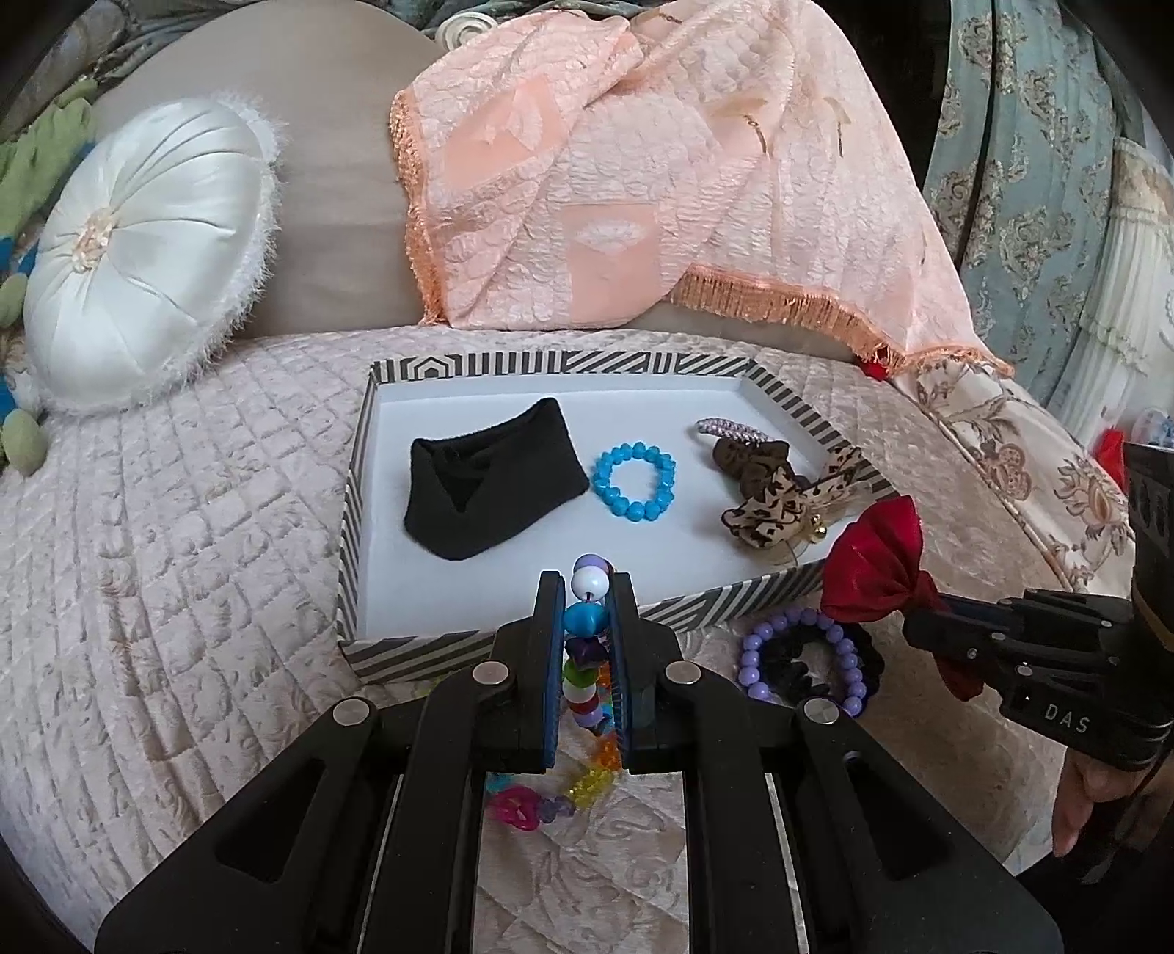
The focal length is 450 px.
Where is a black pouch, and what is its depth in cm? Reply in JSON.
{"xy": [491, 478], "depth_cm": 20.3}
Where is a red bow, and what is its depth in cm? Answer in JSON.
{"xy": [877, 561], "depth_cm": 16.1}
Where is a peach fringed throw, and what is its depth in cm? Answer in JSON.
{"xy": [660, 183], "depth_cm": 40.7}
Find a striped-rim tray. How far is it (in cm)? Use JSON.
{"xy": [477, 601], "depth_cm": 19.9}
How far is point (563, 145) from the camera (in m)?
0.384
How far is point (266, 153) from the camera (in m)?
0.288
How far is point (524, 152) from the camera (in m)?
0.371
